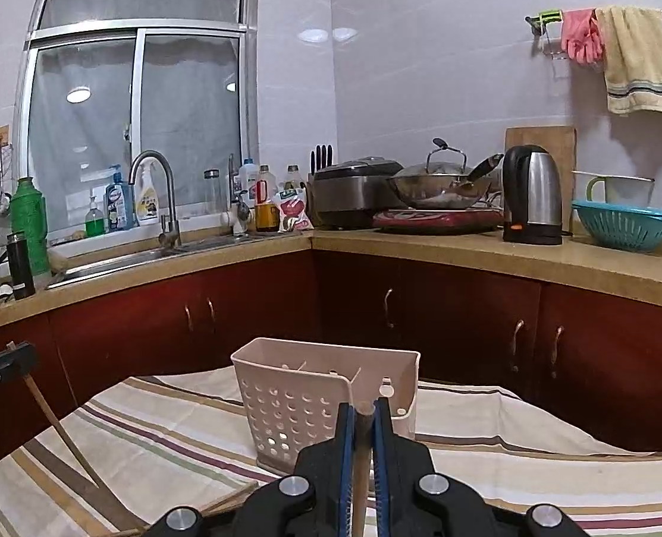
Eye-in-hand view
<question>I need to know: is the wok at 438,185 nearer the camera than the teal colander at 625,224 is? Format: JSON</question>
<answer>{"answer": false}</answer>
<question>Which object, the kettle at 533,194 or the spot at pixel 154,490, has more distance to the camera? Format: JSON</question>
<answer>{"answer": "kettle at 533,194"}</answer>
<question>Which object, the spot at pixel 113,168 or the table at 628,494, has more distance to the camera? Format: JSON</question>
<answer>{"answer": "spot at pixel 113,168"}</answer>
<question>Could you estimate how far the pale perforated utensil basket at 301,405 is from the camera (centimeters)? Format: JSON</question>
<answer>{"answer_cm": 33.0}</answer>
